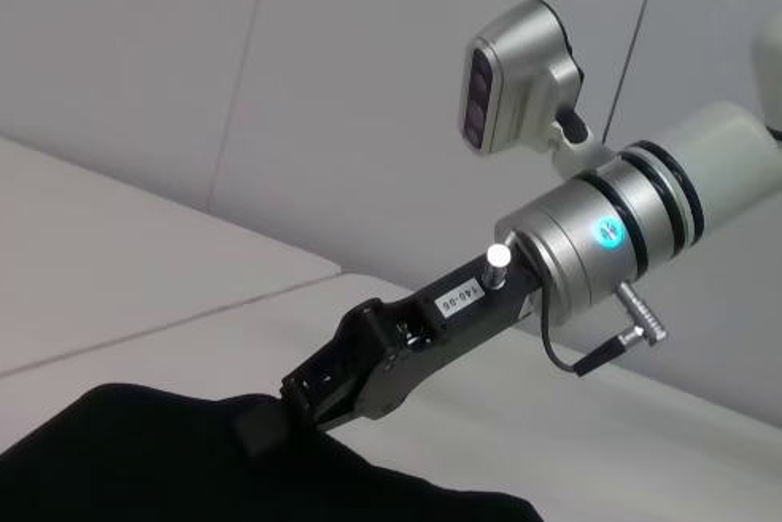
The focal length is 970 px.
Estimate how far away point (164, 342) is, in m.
0.618
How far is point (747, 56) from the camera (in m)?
0.795
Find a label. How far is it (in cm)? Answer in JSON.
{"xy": [460, 296], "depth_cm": 45.8}
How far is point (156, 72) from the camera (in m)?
0.962
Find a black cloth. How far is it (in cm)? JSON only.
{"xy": [139, 471], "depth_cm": 44.5}
